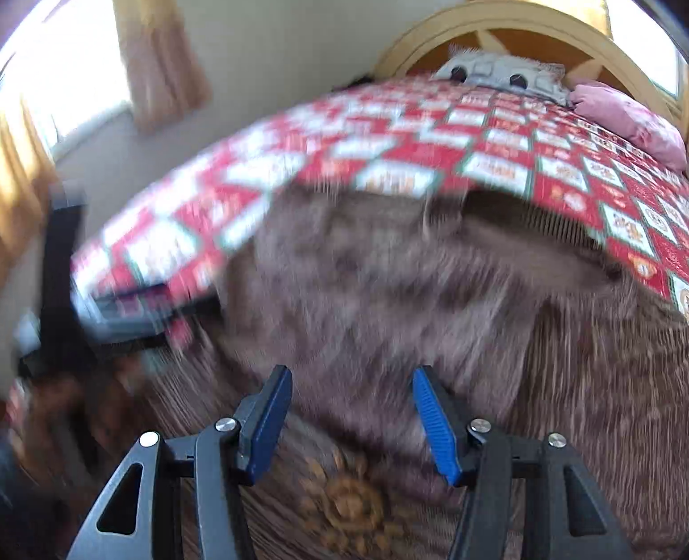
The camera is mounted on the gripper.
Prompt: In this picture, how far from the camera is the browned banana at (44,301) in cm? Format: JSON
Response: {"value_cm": null}

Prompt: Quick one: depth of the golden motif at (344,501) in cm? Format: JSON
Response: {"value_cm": 9.7}

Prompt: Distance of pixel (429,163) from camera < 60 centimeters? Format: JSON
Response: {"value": true}

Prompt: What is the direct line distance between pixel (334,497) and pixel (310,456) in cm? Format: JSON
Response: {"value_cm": 2.5}

